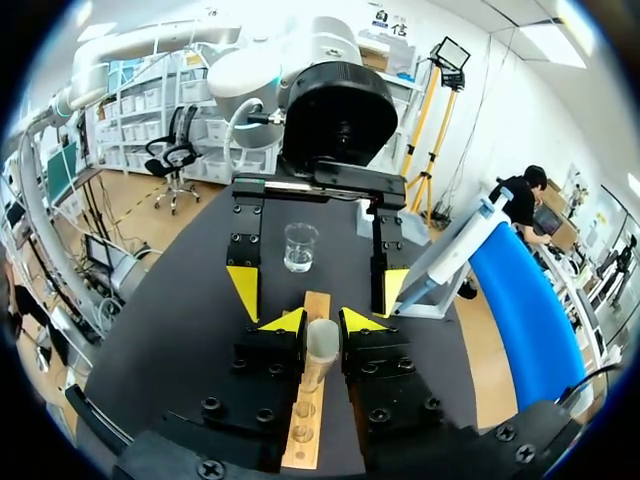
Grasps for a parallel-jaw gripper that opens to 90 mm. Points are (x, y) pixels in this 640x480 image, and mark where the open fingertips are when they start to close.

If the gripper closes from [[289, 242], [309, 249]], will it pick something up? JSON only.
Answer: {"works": false, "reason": "too_narrow"}

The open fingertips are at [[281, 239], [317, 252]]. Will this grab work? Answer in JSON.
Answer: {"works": true}

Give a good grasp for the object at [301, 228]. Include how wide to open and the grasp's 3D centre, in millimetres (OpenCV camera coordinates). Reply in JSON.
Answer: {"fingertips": [[279, 242], [320, 247]], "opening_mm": 84, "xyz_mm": [-49, 22, 417]}

